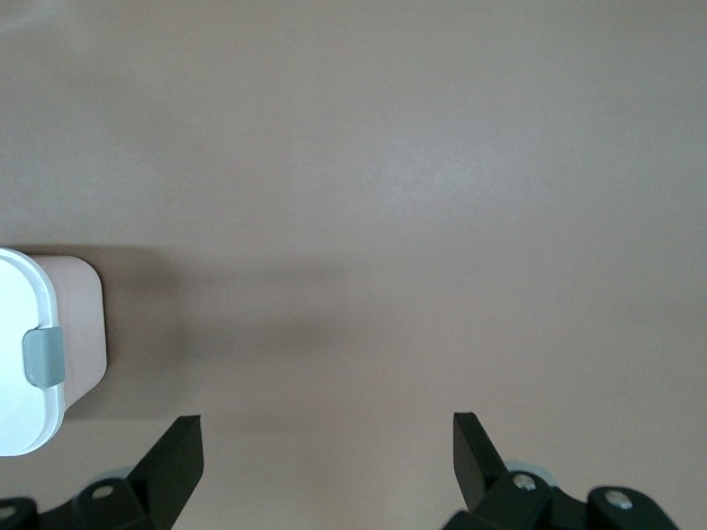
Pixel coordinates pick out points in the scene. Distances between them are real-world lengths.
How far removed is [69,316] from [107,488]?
1.602ft

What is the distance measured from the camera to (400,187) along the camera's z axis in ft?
1.884

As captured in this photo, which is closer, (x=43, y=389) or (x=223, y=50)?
(x=43, y=389)

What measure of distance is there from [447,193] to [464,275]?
0.374 feet

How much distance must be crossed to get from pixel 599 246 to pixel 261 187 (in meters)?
0.466

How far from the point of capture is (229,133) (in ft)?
1.871

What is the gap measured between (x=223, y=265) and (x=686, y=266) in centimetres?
63.5

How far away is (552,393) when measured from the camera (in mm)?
608

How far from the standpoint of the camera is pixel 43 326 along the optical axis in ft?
1.529

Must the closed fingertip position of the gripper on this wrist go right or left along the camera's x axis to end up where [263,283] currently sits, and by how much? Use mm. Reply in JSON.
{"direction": "left", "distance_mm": 118}

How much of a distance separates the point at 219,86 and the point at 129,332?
366mm

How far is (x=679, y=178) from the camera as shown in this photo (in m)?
0.562

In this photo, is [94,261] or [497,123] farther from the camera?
[94,261]

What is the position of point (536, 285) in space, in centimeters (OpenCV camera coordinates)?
(24.8, 2.6, 58.7)

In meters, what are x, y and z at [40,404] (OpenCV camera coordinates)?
(-0.352, 0.154, 0.472)

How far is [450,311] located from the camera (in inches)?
23.44

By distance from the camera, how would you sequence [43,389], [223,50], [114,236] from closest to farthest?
1. [43,389]
2. [223,50]
3. [114,236]

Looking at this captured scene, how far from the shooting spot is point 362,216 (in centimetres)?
58.1

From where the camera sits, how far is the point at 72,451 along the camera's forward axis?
0.636m

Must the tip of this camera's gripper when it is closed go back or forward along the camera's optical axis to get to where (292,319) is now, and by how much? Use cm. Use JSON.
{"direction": "forward", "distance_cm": 43.9}

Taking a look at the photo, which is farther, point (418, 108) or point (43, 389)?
point (418, 108)

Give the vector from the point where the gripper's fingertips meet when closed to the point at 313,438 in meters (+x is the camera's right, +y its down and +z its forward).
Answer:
(-0.052, 0.193, 0.462)

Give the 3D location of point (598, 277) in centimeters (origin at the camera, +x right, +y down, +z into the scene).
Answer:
(33.3, 1.5, 58.3)

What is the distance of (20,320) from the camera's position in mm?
460

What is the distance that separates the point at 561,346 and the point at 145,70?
0.681 meters

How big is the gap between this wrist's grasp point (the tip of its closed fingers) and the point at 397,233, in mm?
437

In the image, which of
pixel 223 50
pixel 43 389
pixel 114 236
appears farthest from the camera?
pixel 114 236
